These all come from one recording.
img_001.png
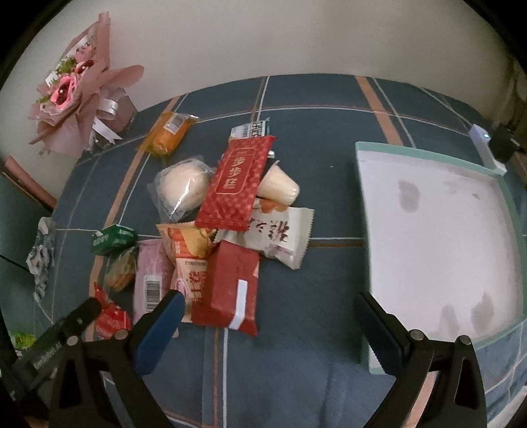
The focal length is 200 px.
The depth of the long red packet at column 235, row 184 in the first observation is 194 mm.
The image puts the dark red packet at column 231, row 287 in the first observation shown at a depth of 157 mm.
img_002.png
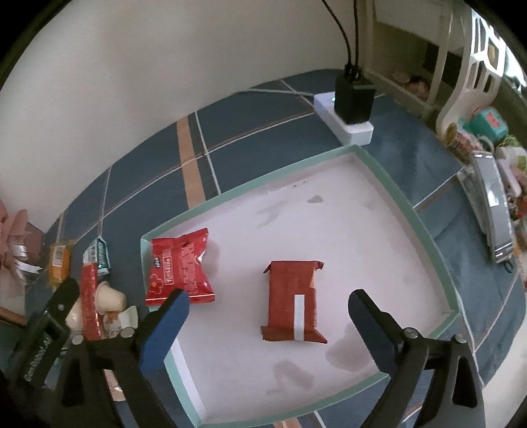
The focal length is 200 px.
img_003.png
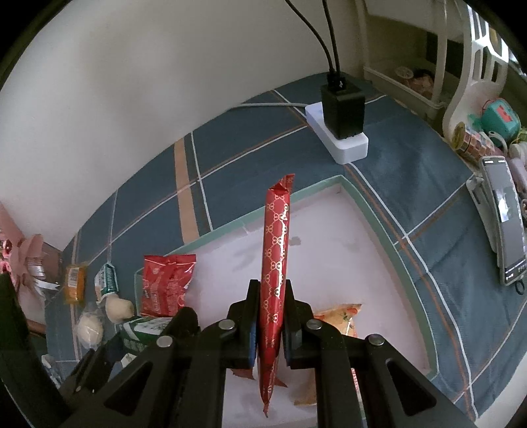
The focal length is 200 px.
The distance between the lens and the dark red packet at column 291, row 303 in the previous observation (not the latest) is 163 mm.
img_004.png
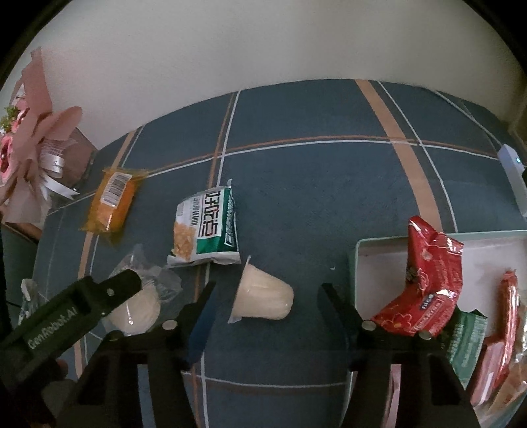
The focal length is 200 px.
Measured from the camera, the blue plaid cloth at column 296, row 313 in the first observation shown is 171 mm away.
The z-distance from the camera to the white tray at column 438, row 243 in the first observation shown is 164 mm.
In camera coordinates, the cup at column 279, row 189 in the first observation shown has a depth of 198 mm.
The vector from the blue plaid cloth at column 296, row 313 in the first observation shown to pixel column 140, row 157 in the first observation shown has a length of 371 mm.
